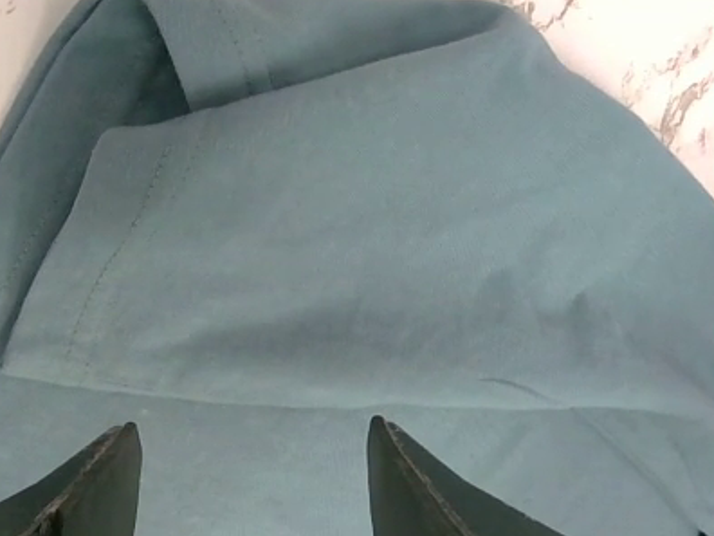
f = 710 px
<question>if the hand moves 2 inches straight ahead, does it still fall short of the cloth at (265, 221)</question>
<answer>Yes.</answer>
